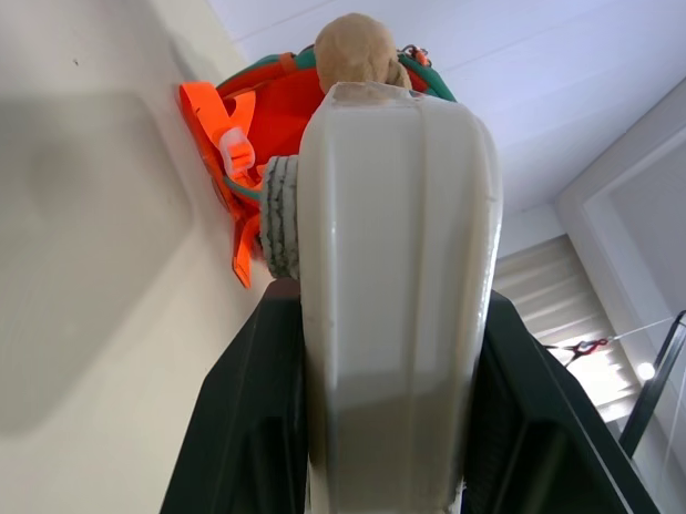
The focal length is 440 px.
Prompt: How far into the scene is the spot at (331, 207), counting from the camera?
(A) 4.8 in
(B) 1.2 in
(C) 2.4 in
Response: C

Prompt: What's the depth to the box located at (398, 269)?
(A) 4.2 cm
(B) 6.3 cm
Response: B

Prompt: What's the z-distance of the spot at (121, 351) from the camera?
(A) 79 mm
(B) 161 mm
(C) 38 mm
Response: B

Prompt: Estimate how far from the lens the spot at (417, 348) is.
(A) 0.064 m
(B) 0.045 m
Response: A

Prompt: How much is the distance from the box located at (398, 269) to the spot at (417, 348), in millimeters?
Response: 12 mm

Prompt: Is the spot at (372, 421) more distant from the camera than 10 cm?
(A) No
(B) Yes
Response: A

